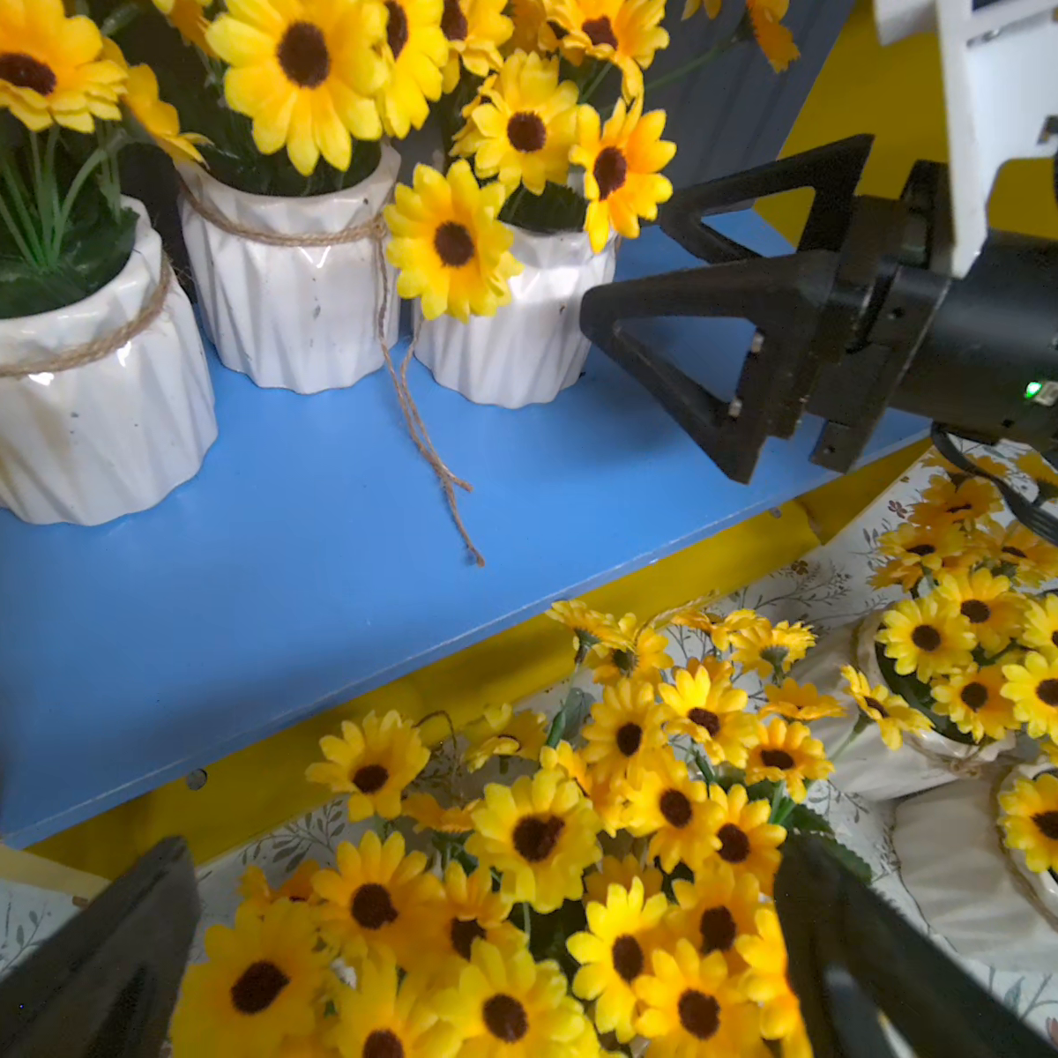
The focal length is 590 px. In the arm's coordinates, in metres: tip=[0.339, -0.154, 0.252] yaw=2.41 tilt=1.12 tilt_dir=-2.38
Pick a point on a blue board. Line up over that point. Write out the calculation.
Blue board: pixel (175, 629)
Where the gripper would land: (429, 928)
Error right in the image ≈ -0.093 m
Error up in the image ≈ 0.081 m
Image right, in the arm's axes = (cos(yaw), sin(yaw)) = (cos(2.41), sin(2.41)) = (-0.744, 0.668)
Image up, in the arm's axes = (-sin(yaw), cos(yaw)) = (-0.668, -0.744)
Move = error right × image right + error up × image up = -0.093 × (-0.744, 0.668) + 0.081 × (-0.668, -0.744) = (0.015, -0.122) m
New position = tip + move = (0.339, -0.154) + (0.015, -0.122) = (0.354, -0.276) m
Distance to move = √(0.015² + (-0.122)²) = 0.123 m
Already lined up (within 0.02 m)? 0.123 ≥ 0.02, so no
